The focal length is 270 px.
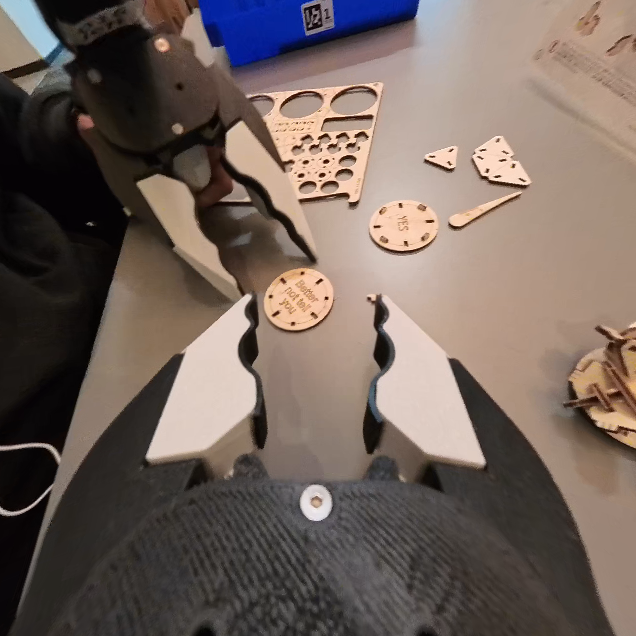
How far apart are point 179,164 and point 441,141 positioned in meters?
0.23

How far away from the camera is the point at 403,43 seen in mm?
341

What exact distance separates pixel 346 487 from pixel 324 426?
0.371ft

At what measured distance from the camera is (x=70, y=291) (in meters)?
0.22

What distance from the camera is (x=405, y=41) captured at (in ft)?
1.12

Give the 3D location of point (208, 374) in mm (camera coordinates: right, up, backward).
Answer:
(-34, -17, -83)

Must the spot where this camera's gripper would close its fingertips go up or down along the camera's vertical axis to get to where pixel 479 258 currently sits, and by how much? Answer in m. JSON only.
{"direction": "up", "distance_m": 0.028}

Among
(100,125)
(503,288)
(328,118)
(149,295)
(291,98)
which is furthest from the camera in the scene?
(291,98)

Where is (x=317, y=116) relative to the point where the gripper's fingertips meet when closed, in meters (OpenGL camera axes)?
(0.000, 0.211, -0.146)

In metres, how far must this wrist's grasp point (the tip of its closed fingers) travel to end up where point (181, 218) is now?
0.10

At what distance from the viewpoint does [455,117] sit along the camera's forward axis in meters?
0.26

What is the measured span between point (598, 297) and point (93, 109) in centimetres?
31.3

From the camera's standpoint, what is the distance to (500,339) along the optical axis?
16.6 centimetres

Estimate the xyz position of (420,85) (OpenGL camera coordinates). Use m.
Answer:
(0.113, 0.258, -0.296)

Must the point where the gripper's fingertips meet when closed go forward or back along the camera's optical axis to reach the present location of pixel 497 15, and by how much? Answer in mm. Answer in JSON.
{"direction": "forward", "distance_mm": 179}

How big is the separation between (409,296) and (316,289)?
67mm

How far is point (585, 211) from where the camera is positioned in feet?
0.63

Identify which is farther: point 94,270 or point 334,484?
point 94,270

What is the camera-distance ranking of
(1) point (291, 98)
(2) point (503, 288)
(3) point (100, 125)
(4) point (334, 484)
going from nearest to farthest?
(4) point (334, 484)
(3) point (100, 125)
(2) point (503, 288)
(1) point (291, 98)

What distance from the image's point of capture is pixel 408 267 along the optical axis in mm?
199

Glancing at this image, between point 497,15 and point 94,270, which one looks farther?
point 497,15

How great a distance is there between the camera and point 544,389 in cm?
14.9

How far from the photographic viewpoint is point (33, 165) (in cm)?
24.2

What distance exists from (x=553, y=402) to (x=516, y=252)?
4.04 inches

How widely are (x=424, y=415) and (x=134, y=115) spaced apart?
0.21m

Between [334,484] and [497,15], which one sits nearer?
[334,484]

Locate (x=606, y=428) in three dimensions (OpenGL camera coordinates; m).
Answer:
(0.128, -0.049, -0.119)
